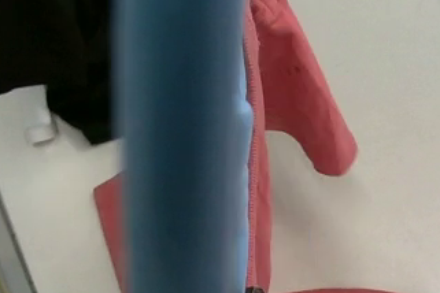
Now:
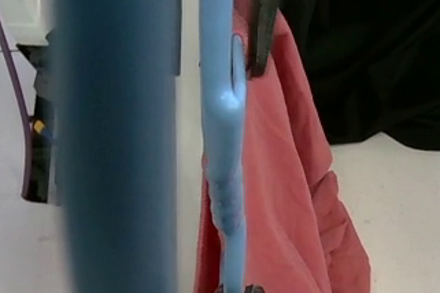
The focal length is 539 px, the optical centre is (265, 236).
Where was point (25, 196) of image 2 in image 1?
out of view
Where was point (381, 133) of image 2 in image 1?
hidden
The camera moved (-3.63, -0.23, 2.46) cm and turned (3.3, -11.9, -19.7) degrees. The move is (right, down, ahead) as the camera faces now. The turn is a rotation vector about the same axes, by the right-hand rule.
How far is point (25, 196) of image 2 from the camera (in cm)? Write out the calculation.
Same point in image 1: out of view, so can't triangulate
Depth ≈ 58.7 cm
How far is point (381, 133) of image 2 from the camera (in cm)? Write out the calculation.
Same point in image 1: hidden, so can't triangulate
Depth ≈ 62.5 cm
